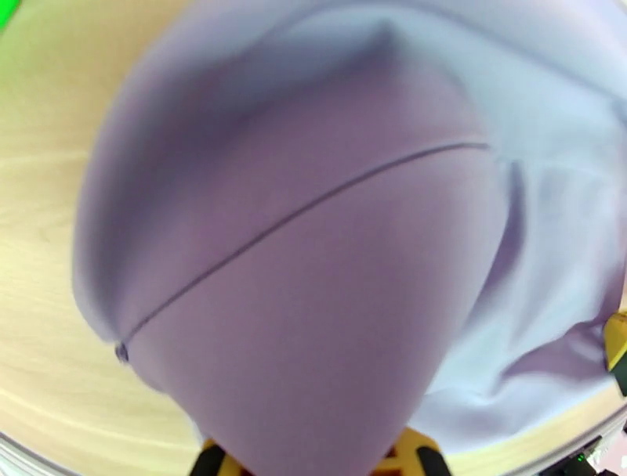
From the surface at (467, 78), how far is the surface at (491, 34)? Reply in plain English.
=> The 3D distance between the surface at (467, 78) and the surface at (491, 34) comes to 36 millimetres.
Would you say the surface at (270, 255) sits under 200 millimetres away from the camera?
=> Yes
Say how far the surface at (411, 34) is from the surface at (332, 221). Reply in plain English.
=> The 3D distance between the surface at (411, 34) and the surface at (332, 221) comes to 97 millimetres.
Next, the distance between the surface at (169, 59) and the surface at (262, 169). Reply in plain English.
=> The vector from the surface at (169, 59) to the surface at (262, 169) has a length of 69 millimetres.
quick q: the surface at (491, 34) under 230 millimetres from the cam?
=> Yes
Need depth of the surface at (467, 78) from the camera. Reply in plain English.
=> Measured from the camera, the surface at (467, 78) is 134 millimetres away.
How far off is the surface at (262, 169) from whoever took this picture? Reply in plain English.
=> From the viewpoint of this photo, the surface at (262, 169) is 128 millimetres away.
